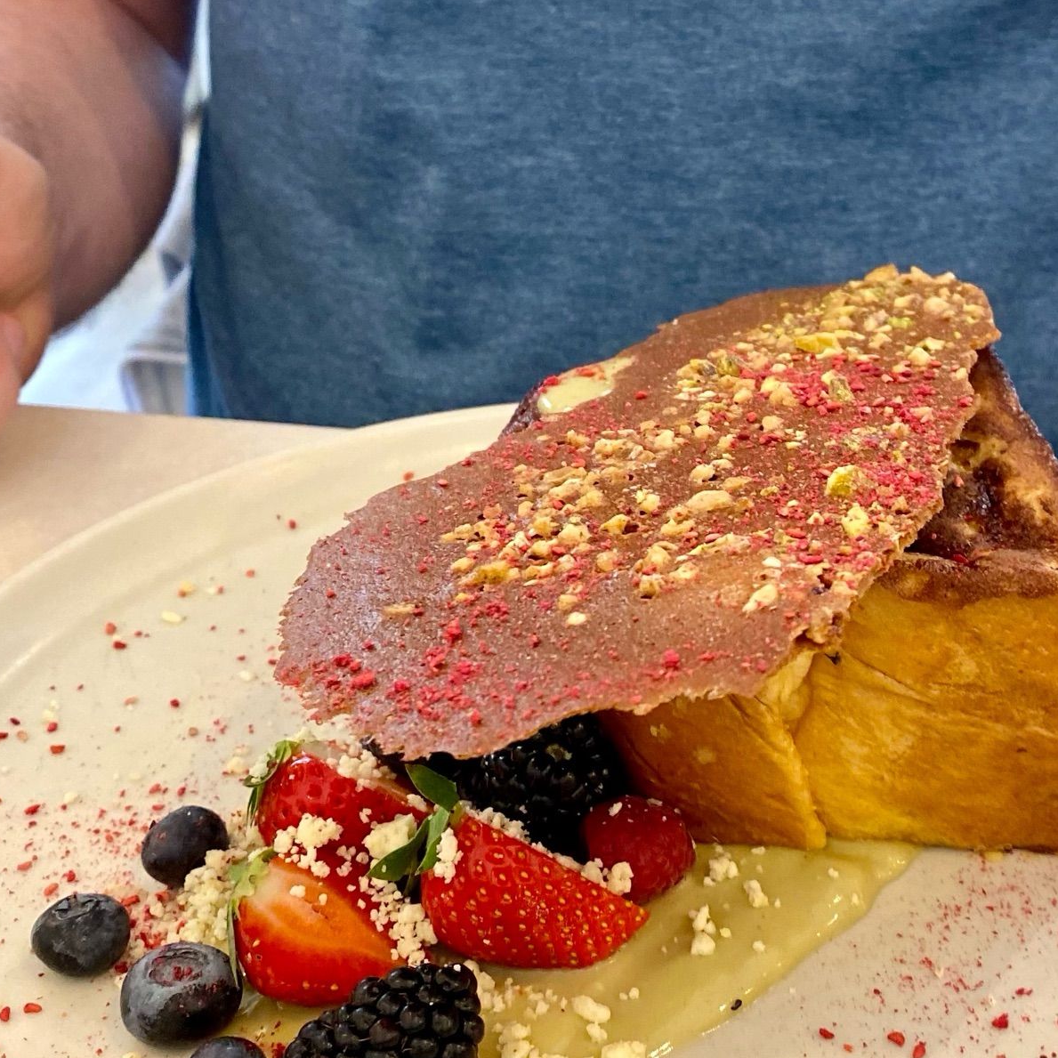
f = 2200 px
<question>What's the distance from my viewpoint to the surface at (700, 402)?
a. 22.1 inches
b. 8.8 inches
c. 13.9 inches
d. 35.0 inches</question>
<answer>c</answer>
<question>What depth would a depth sensor at the camera report for the french toast slice @ (930, 679)?
a. 7.1 inches
b. 13.5 inches</question>
<answer>b</answer>
<question>Does the gap between the lens and the strawberry @ (522, 903) exceed 6.5 inches?
a. Yes
b. No</question>
<answer>a</answer>
<question>Can you tell how far the yellow custard sauce is from the camera?
a. 12.7 inches
b. 25.4 inches</question>
<answer>a</answer>
<question>Tell me how far into the scene the surface at (1003, 141) sits, measured from the camera.
a. 6.4 inches
b. 17.4 inches
c. 10.5 inches</question>
<answer>b</answer>
<question>From the camera, how far is the surface at (997, 605)?
a. 13.0 inches
b. 22.9 inches</question>
<answer>a</answer>
<question>please estimate depth for the surface at (5, 967)
a. 12.5 inches
b. 8.4 inches</question>
<answer>a</answer>
<question>Now find how far the strawberry @ (522, 903) is from the yellow custard sauce @ (631, 987).</question>
<answer>0.8 inches</answer>
